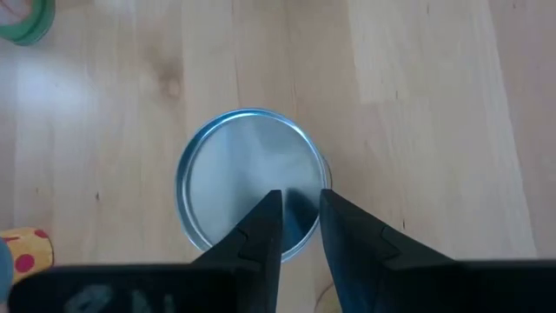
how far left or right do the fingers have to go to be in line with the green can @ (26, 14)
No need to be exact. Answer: 0.25 meters left.
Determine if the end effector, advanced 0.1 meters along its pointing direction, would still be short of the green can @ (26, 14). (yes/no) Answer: Yes.
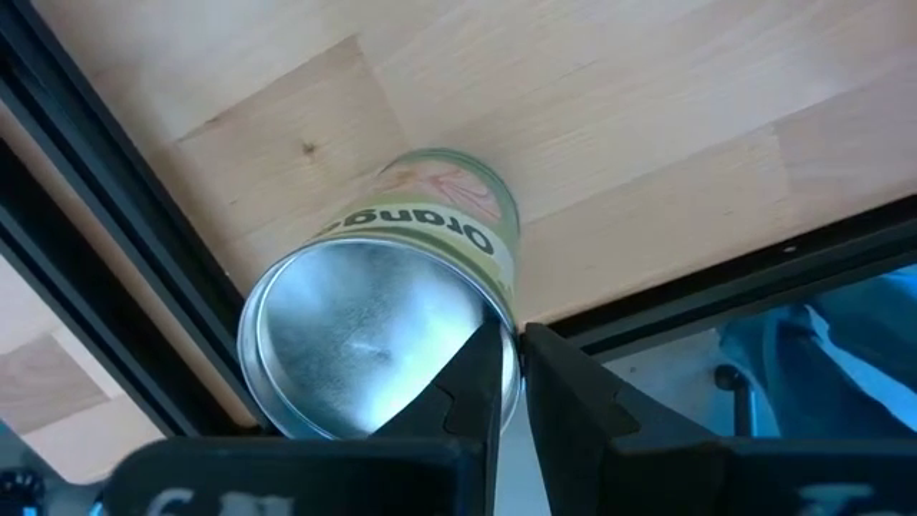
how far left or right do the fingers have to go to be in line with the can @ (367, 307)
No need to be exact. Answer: 0.03 meters left.
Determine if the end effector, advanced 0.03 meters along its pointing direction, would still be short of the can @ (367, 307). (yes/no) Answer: No.
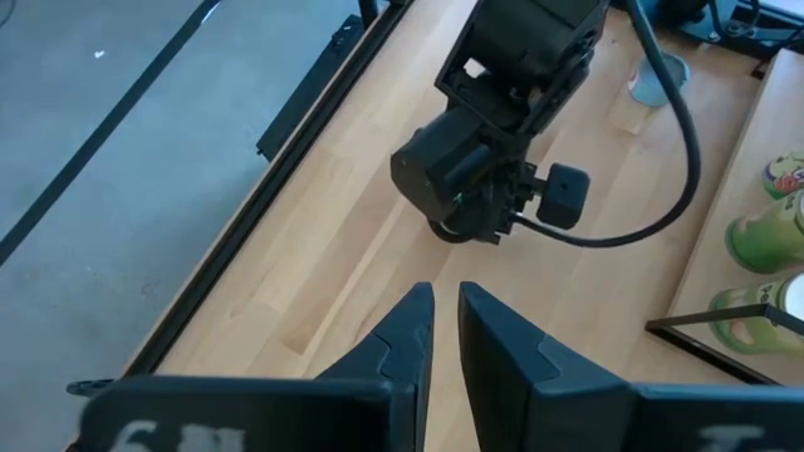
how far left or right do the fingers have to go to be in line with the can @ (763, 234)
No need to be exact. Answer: 0.34 meters right.
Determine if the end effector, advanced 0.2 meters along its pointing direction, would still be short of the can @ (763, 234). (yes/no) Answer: Yes.
